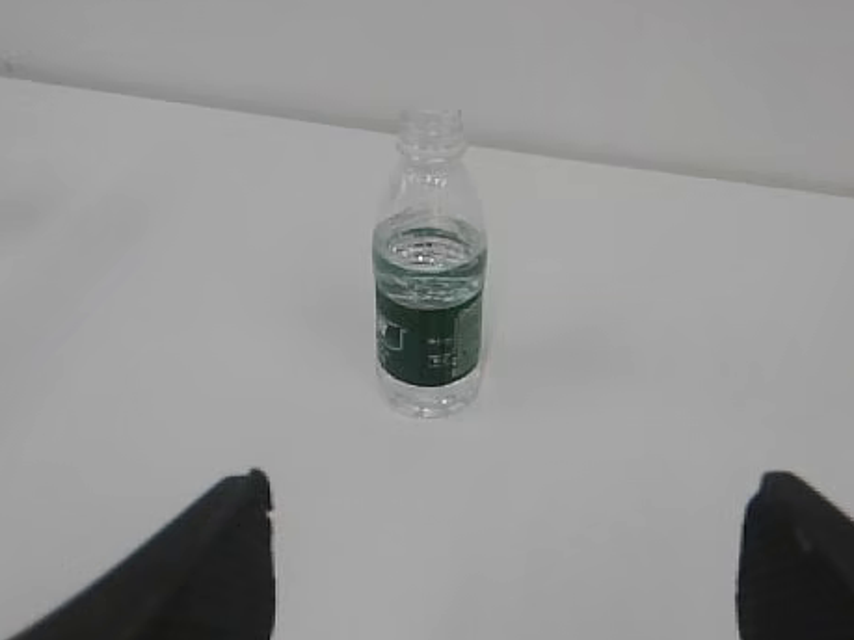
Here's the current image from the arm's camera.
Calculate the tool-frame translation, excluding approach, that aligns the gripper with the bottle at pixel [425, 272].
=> Left: 0.033m; down: 0.096m
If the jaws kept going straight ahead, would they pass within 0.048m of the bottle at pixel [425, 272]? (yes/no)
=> No
